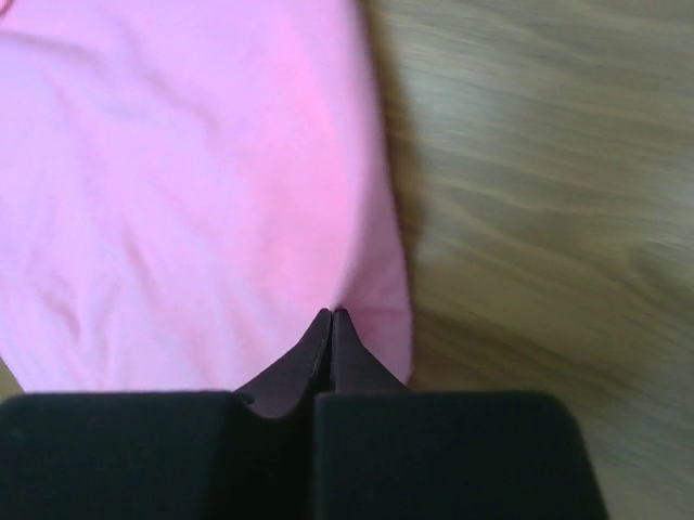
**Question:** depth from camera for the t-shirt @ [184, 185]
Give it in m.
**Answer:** 0.207 m.

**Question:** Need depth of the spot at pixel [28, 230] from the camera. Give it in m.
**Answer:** 0.301 m.

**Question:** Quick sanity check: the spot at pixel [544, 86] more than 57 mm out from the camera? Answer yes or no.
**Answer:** Yes.

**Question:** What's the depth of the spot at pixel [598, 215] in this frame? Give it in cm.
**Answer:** 12.2 cm.

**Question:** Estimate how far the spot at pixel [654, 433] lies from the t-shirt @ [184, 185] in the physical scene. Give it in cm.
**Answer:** 20.9 cm.

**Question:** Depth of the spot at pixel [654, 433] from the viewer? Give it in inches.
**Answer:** 5.0 in.

